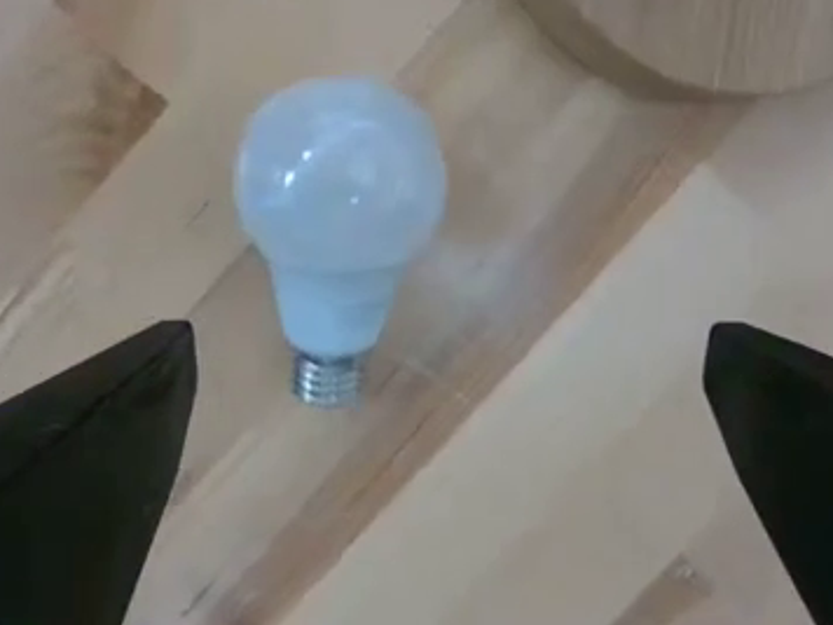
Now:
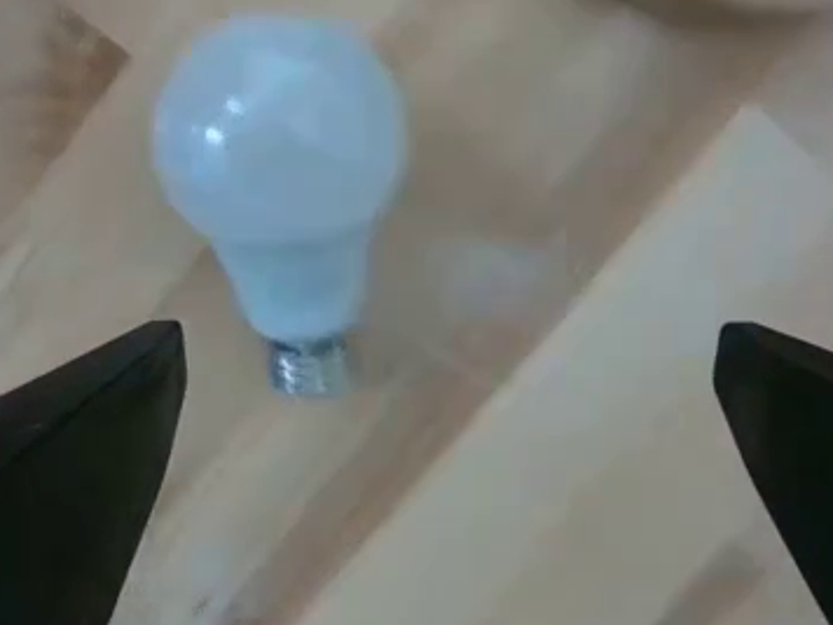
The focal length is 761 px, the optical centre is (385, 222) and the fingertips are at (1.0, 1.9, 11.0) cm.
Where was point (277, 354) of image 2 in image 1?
[301, 364]
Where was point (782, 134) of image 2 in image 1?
[730, 193]
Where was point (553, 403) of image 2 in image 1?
[532, 415]
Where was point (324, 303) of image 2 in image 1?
[357, 325]
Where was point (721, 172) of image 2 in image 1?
[678, 222]
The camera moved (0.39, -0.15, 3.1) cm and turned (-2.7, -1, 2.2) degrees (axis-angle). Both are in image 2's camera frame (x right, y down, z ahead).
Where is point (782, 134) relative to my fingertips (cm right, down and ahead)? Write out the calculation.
Same point in image 1: (730, 193)
Lens distortion: small
Without the rotation = (730, 193) rotated by (2.7, 1, -2.2) degrees = (745, 143)
Disparity in x = 745 − 782 = -37 px
Pixels from centre = 745 − 385 = 360 px
Depth = (focal length × move right − pixels from centre × move ahead) / disparity = (761 × 0.39 − 360 × 3.1) / (-37) = (296.79 − 1116) / (-37) = -819.21 / (-37) = 22.1 cm
Right of the camera = (x − centre x) × depth / focal length = (782 − 385) × 22.1 / 761 = 11.5 cm
Down from the camera = (y − centre y) × depth / focal length = (134 − 222) × 22.1 / 761 = -2.6 cm
From the fingertips = (right, down, depth) − fingertips = (11.5, -2.6, 22.1) − (1.0, 1.9, 11.0) = (10.5, -4.5, 11.1) cm
Between the fingers? no
